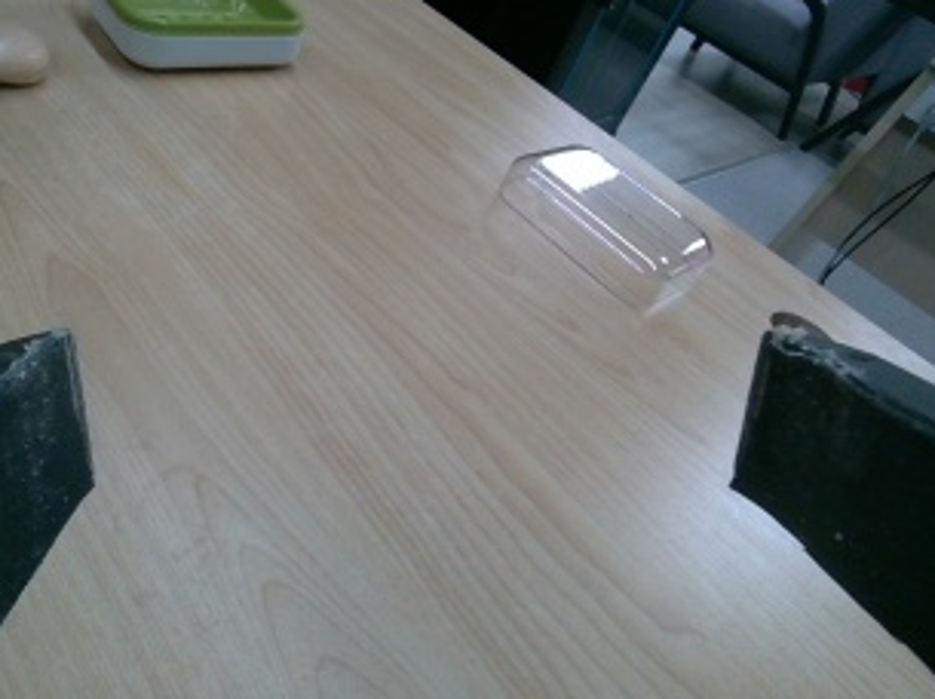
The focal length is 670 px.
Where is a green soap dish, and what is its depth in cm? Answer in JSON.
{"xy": [167, 29], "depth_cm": 41.4}
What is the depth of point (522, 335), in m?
0.349
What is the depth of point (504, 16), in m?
1.549
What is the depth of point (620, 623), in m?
0.246
